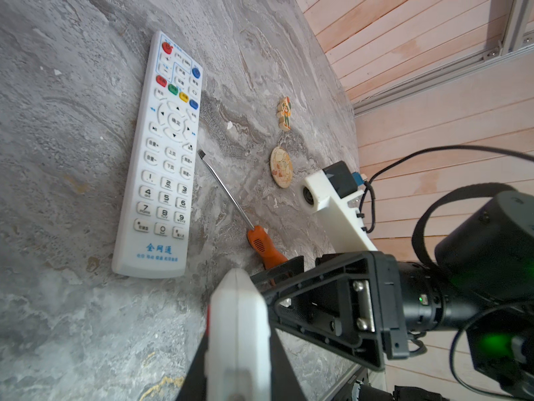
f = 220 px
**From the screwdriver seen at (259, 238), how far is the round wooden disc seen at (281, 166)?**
About 0.123 metres.

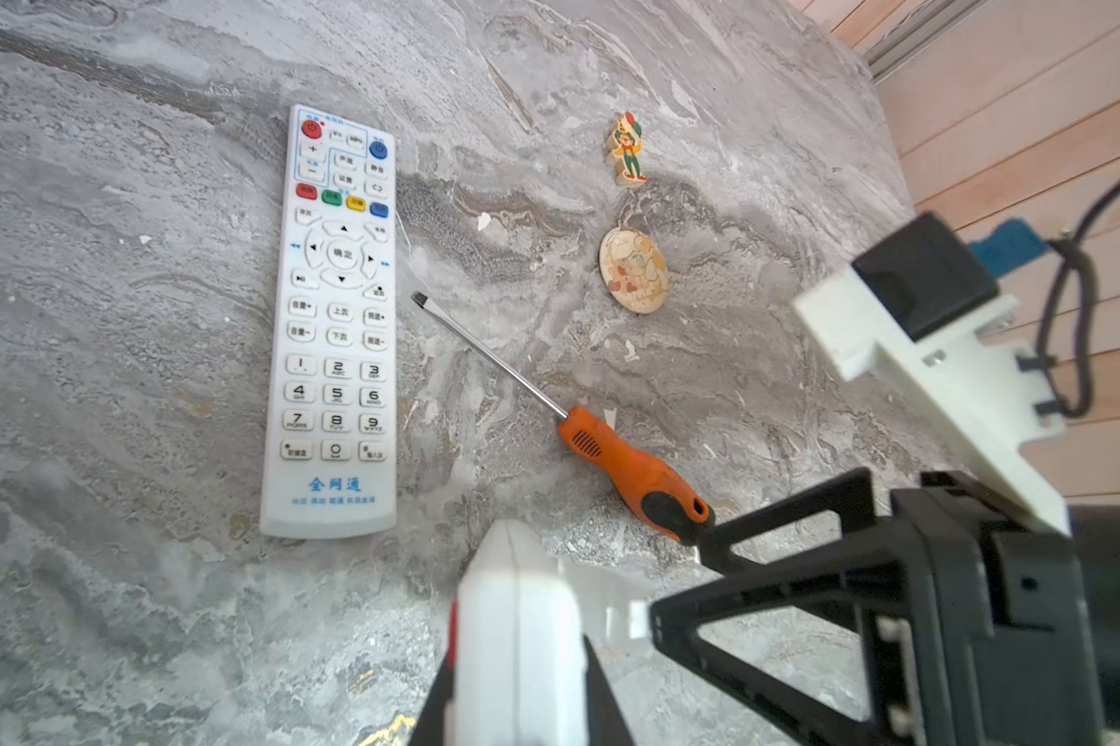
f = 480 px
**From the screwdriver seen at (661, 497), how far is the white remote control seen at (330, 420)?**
About 0.168 metres.

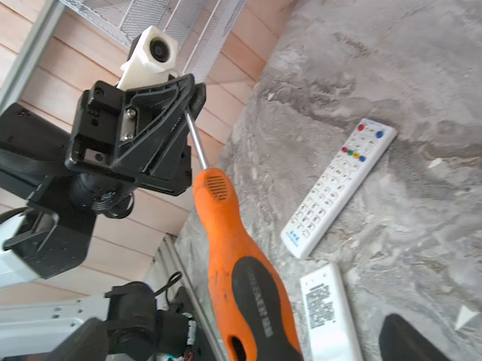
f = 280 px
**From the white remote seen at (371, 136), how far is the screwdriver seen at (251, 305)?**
About 0.290 metres.

